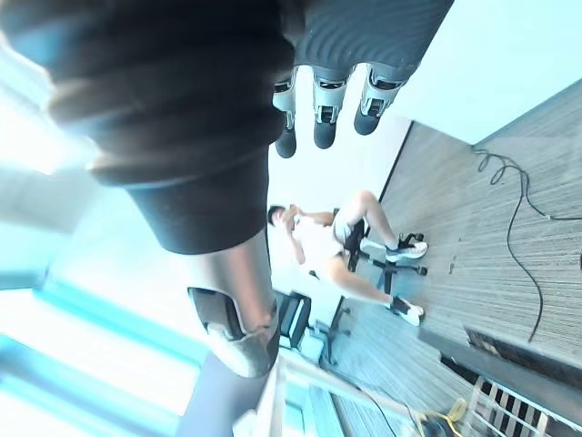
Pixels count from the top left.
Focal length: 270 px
> Tell me the distance from the camera to point (338, 58).
Approximately 0.118 metres.
> Tell me the distance from the camera to point (486, 183).
Approximately 1.507 metres.
> Tell me the distance from the camera to point (424, 409).
Approximately 1.328 metres.
> Tell me the distance from the camera to point (533, 270).
Approximately 1.002 metres.
> Tell me the distance from the camera to point (125, 143).
Approximately 0.063 metres.
> Tell me the distance from the camera to point (287, 95).
Approximately 0.168 metres.
